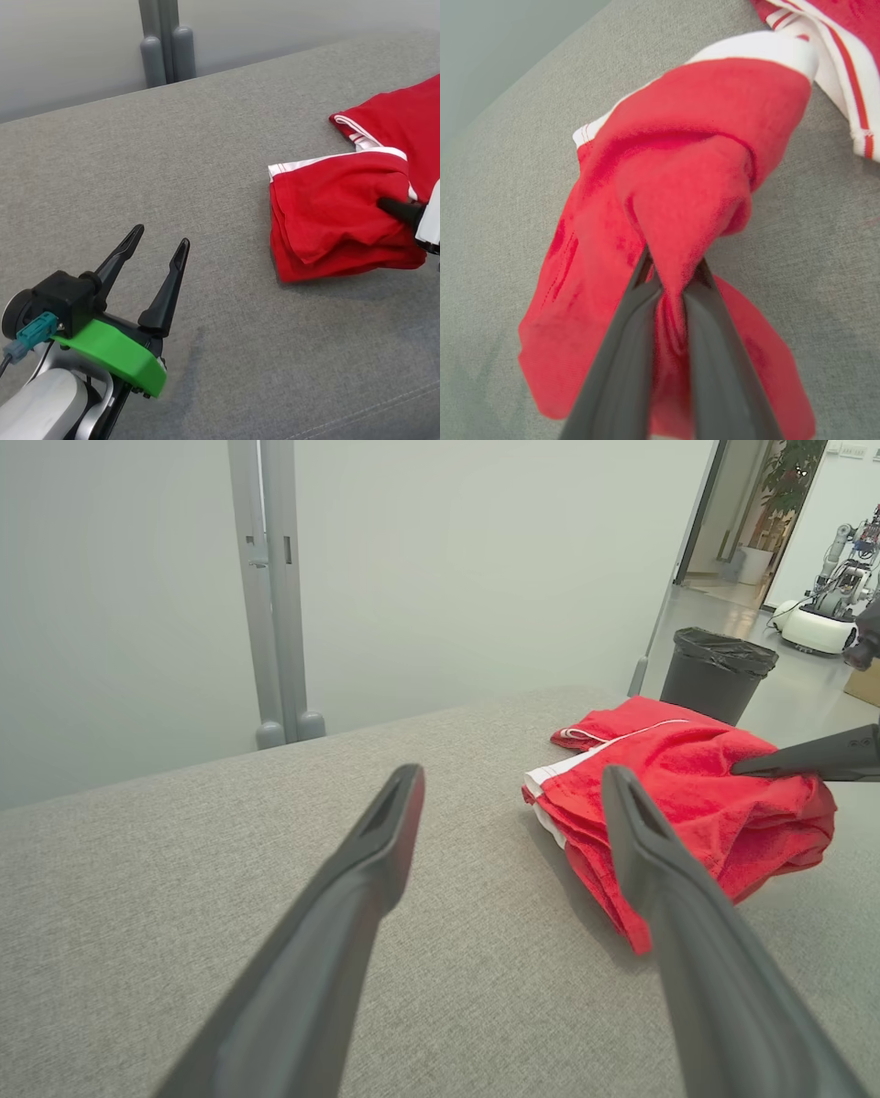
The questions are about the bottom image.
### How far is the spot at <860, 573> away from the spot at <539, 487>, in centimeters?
Around 287.1 cm, point to point.

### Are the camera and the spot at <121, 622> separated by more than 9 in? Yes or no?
Yes

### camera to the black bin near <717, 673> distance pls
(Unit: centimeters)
109.6 cm or so.

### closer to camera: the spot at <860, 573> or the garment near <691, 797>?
The garment near <691, 797>, it seems.

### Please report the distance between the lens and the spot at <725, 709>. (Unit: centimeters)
The spot at <725, 709> sits about 114.2 cm away.

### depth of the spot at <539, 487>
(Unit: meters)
0.767 m.

